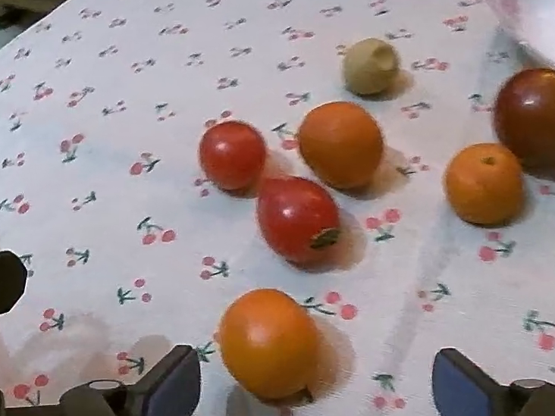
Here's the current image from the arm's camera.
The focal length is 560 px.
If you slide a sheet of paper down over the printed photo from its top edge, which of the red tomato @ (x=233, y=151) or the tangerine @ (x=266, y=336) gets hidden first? The red tomato.
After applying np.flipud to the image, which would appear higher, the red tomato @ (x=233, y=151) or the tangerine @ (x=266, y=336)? The tangerine.
